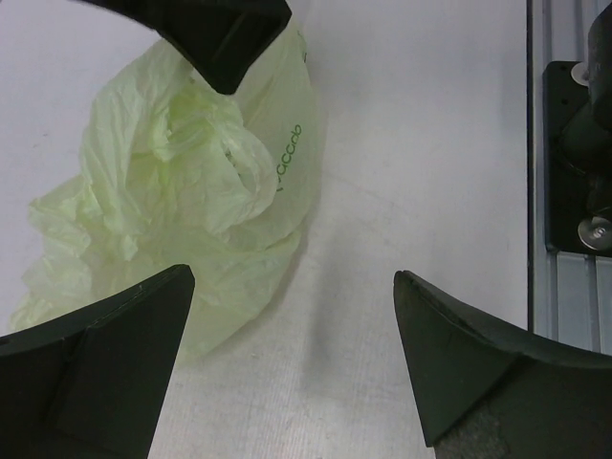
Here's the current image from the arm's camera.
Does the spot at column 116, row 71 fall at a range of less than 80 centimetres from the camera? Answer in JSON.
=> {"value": true}
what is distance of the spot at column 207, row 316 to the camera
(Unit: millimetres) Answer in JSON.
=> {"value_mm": 304}
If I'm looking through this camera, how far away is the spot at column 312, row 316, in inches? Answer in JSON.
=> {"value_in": 12.7}
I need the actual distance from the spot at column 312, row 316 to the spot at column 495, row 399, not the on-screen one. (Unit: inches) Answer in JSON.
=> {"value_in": 10.2}
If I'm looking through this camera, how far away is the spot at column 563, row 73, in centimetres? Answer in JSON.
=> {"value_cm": 35.9}
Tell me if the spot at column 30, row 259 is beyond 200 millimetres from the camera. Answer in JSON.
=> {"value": true}
